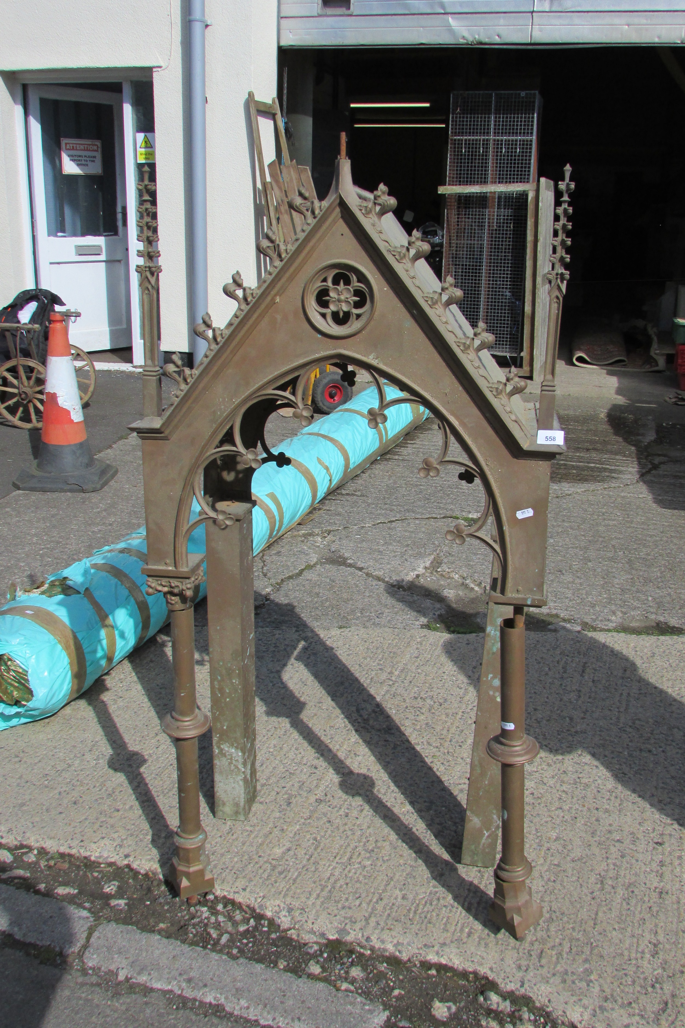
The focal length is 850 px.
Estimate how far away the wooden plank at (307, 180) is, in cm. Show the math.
Edges: (302, 165), (311, 200)
Actual size ≈ 33.6 cm
Size in pixels = √((311 - 302)² + (200 - 165)²) = 36 px
Distance from the camera = focal length · actual size / size in pixels = 850 · 33.6 / 36 = 793.3 cm
